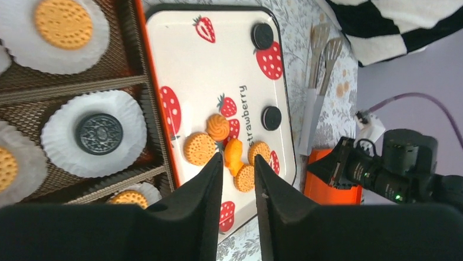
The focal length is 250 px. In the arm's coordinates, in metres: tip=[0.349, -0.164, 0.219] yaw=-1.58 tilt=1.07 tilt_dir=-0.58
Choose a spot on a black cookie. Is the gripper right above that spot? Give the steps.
Black cookie: pixel (98, 131)
Where the gripper would land: (121, 136)
Error right in the picture ~ -0.024 m
Error up in the picture ~ 0.006 m
Picture right, in the arm's axes = (cos(yaw), sin(yaw)) = (cos(-1.58), sin(-1.58)) = (-0.009, -1.000)
Picture up, in the arm's axes = (-sin(yaw), cos(yaw)) = (1.000, -0.009)
Move = error right * picture right + error up * picture up = -0.024 * (-0.009, -1.000) + 0.006 * (1.000, -0.009) = (0.006, 0.024) m
Target = tip + move = (0.349, -0.164) + (0.006, 0.024) = (0.355, -0.140) m
Length of the move = sqrt(0.006**2 + 0.024**2) = 0.025 m
Lined up (within 0.02 m)? 0.025 >= 0.02, so no
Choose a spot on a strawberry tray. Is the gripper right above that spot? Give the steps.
Strawberry tray: pixel (220, 75)
Where the gripper would land: (121, 136)
Error right in the picture ~ 0.151 m
Error up in the picture ~ 0.084 m
Picture right, in the arm's axes = (cos(yaw), sin(yaw)) = (cos(-1.58), sin(-1.58)) = (-0.009, -1.000)
Picture up, in the arm's axes = (-sin(yaw), cos(yaw)) = (1.000, -0.009)
Move = error right * picture right + error up * picture up = 0.151 * (-0.009, -1.000) + 0.084 * (1.000, -0.009) = (0.083, -0.152) m
Target = tip + move = (0.349, -0.164) + (0.083, -0.152) = (0.432, -0.316) m
Length of the move = sqrt(0.083**2 + (-0.152)**2) = 0.173 m
Lined up (within 0.02 m)? 0.173 >= 0.02, so no
